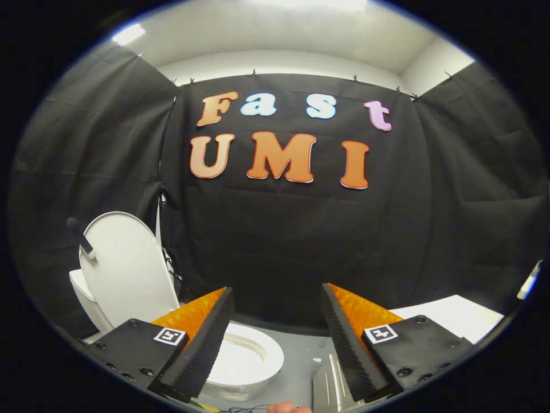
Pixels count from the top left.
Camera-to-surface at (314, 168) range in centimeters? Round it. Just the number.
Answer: 107
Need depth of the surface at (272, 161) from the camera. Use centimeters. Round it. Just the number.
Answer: 112
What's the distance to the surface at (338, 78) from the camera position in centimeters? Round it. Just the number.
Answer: 98
